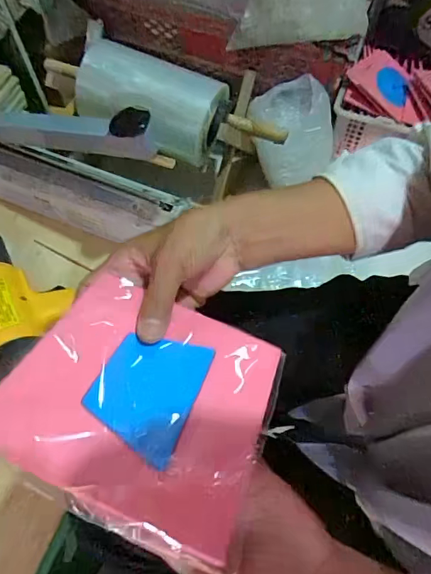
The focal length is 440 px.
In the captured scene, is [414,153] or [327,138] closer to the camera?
[414,153]

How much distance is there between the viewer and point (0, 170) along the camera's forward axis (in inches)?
24.23

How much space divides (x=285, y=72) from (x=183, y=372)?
826 millimetres

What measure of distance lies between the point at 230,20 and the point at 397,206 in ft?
2.414

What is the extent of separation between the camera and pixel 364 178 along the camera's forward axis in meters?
0.353

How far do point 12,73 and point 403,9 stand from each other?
85.5cm

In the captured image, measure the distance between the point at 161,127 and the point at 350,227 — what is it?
59.8cm

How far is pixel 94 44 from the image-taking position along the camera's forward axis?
83.2 centimetres

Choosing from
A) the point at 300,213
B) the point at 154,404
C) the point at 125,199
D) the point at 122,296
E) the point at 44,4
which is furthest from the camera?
the point at 44,4

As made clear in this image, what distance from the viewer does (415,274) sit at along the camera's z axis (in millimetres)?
494

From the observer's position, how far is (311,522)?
0.890 ft

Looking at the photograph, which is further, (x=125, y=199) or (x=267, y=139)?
(x=267, y=139)

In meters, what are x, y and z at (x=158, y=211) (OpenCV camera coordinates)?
(-0.076, -0.102, 0.578)

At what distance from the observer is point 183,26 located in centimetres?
92.1

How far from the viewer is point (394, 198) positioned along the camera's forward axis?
35.5 centimetres

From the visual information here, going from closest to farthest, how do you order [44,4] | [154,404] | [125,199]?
[154,404]
[125,199]
[44,4]

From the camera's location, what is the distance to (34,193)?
0.617m

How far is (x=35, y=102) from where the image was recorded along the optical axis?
2.885 ft

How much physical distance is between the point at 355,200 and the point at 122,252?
19.1cm

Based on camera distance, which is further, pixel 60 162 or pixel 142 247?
pixel 60 162

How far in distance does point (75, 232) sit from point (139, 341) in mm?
427

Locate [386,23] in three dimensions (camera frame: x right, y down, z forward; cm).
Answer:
(39.5, -61.0, 99.3)

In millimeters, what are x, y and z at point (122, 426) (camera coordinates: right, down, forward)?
(-49, 74, 234)
